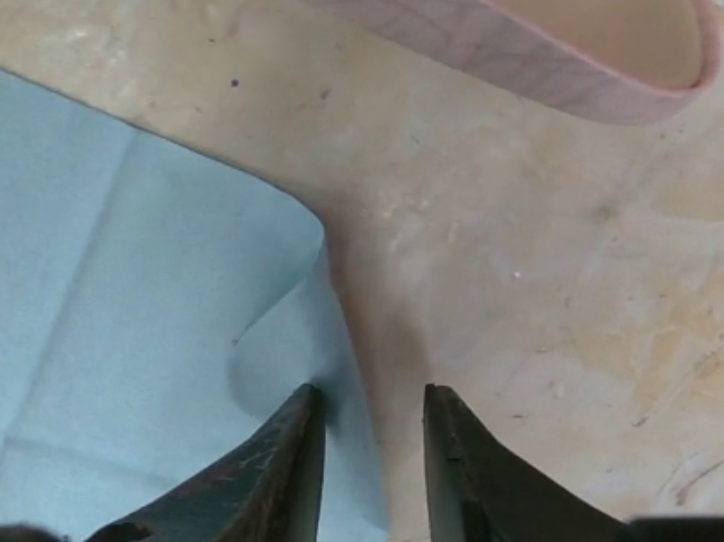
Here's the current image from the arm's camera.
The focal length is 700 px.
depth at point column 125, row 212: 13.4 centimetres
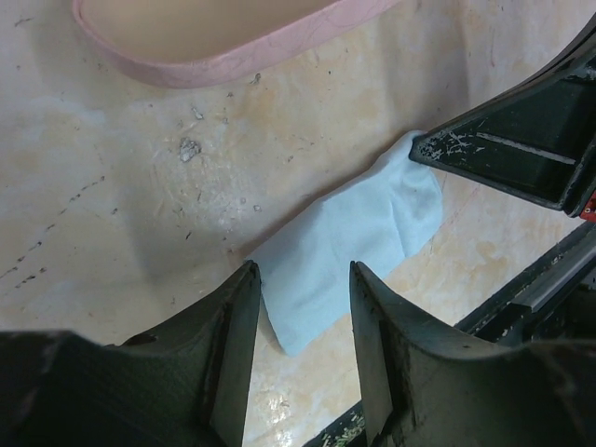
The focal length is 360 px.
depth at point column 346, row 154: 19.1 centimetres
